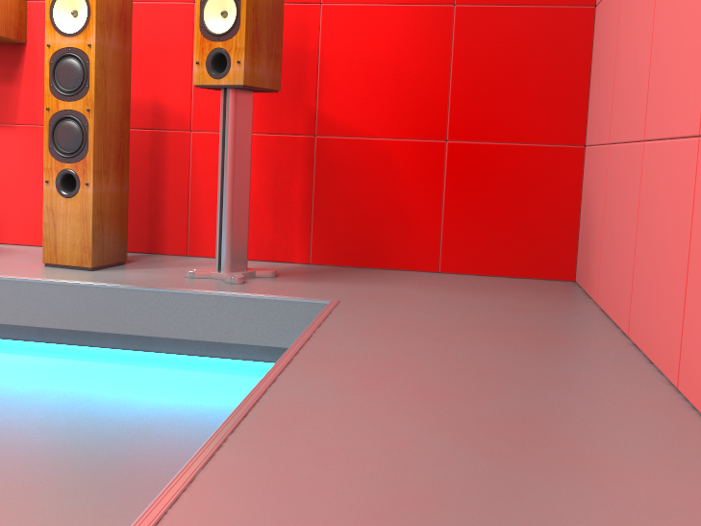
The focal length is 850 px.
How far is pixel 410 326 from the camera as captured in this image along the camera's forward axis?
223 cm

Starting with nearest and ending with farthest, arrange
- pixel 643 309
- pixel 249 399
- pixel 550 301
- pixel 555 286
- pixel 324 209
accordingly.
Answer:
1. pixel 249 399
2. pixel 643 309
3. pixel 550 301
4. pixel 555 286
5. pixel 324 209

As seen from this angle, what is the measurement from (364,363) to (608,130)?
132cm

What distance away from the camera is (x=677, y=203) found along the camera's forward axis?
1.82 meters

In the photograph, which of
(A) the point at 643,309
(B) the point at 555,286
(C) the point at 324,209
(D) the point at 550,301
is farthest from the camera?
(C) the point at 324,209

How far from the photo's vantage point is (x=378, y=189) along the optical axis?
10.7 feet

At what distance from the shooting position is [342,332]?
2.12 metres

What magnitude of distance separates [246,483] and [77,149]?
2.00m

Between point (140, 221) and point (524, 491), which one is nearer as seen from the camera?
point (524, 491)

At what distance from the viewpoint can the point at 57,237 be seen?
291cm

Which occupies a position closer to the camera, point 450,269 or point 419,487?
point 419,487

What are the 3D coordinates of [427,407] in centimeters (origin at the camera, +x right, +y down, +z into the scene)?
(14, 25, 153)

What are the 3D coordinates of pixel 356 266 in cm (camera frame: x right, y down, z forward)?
(2, 1, 332)

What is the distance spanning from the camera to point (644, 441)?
1411 mm

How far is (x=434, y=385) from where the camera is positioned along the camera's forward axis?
5.50 ft

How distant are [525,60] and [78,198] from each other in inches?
66.1

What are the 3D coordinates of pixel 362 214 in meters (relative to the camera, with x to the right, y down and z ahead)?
(0.04, -0.19, 3.29)

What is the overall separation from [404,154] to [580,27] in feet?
2.54

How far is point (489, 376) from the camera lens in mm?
1769

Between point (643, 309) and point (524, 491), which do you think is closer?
point (524, 491)

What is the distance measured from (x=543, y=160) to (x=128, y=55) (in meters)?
1.56

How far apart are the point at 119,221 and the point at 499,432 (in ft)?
6.49

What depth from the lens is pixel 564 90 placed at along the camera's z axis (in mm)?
3142
